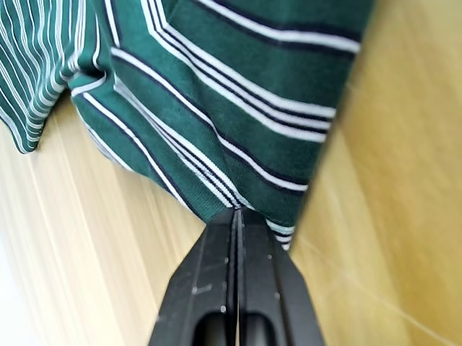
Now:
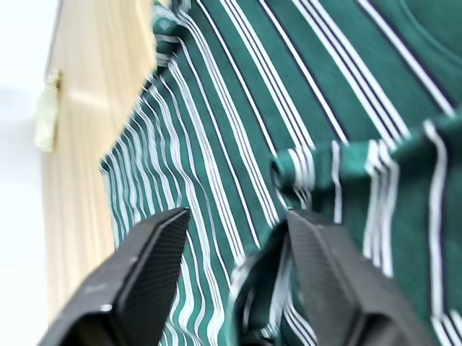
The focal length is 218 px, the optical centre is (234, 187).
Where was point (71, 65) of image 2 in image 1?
out of view
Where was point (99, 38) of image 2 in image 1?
out of view
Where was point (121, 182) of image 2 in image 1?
out of view
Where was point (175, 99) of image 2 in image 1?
out of view
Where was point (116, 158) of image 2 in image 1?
out of view
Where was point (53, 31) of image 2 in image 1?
out of view
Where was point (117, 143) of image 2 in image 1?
out of view
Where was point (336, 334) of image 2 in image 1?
on the gripper
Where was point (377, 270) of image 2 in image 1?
on the gripper
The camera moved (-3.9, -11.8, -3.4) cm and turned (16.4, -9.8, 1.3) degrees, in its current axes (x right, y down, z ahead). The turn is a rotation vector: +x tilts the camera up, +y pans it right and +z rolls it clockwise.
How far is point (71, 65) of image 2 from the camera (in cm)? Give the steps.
In image 1: out of view, so can't triangulate
Estimated depth ~ 51.0 cm
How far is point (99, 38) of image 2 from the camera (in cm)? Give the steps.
In image 1: out of view, so can't triangulate
Estimated depth ~ 37.1 cm
